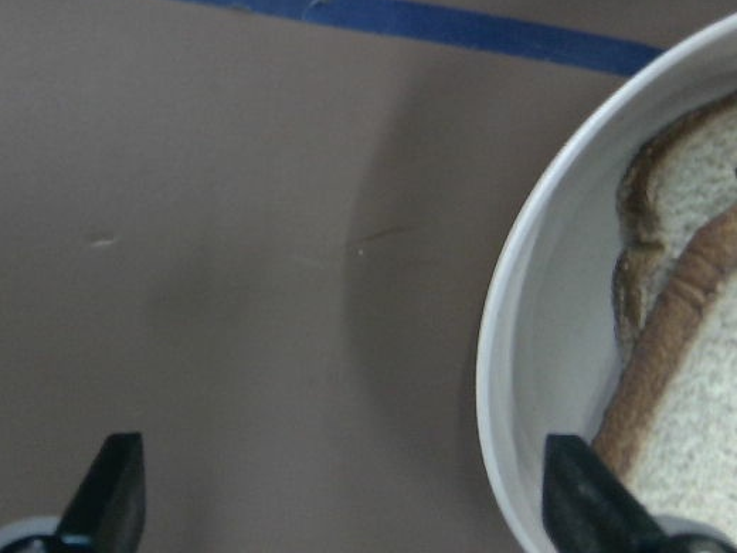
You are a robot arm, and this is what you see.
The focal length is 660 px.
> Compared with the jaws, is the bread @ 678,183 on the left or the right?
right
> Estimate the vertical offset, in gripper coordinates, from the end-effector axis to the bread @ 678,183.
2.5 inches up
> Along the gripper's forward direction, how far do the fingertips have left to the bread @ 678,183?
1.1 inches
